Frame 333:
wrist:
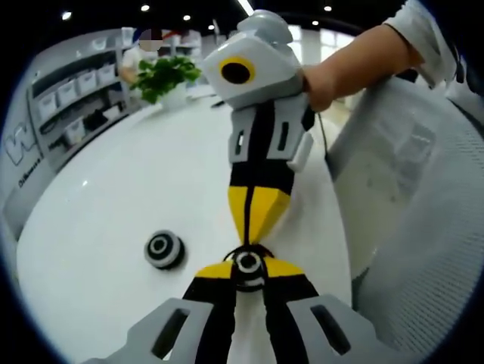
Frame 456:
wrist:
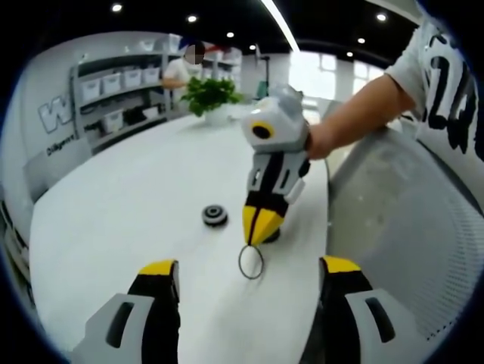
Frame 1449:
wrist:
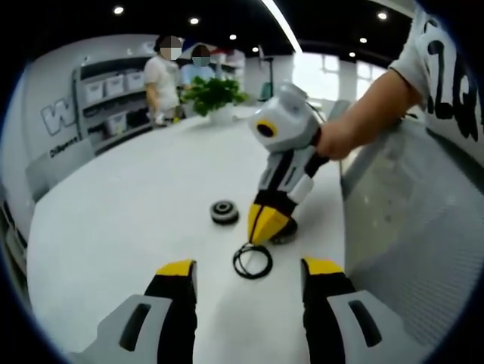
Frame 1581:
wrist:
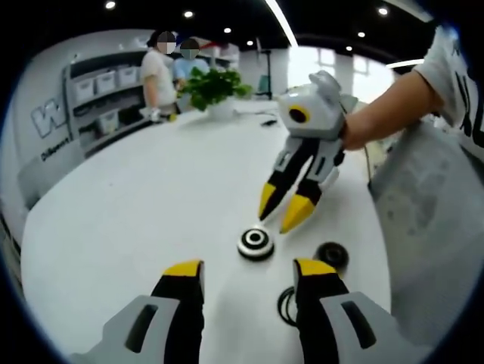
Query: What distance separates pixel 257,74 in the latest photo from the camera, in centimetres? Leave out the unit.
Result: 368.5
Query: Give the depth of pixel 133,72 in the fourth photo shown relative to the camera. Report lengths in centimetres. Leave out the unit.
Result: 129.7
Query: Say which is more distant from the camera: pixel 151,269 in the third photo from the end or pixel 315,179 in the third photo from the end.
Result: pixel 315,179 in the third photo from the end
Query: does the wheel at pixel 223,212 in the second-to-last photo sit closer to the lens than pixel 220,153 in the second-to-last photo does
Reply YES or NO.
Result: YES
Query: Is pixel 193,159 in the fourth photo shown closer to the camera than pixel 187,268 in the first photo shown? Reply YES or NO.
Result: NO
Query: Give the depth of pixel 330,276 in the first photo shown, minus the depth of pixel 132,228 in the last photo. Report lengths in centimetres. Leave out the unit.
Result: -8.6
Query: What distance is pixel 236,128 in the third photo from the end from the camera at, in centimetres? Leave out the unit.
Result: 81.5
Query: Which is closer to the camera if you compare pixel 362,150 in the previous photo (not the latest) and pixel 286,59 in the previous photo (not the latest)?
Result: pixel 362,150 in the previous photo (not the latest)
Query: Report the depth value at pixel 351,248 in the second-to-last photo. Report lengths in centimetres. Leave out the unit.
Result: 19.9
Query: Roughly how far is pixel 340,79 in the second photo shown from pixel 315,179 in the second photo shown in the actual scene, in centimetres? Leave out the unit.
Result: 492.1
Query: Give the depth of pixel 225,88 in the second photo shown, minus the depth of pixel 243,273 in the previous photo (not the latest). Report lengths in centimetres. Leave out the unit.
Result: 61.5
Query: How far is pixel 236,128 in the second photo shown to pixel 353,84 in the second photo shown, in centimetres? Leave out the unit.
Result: 474.3
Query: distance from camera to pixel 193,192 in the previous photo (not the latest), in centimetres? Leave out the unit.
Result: 31.0
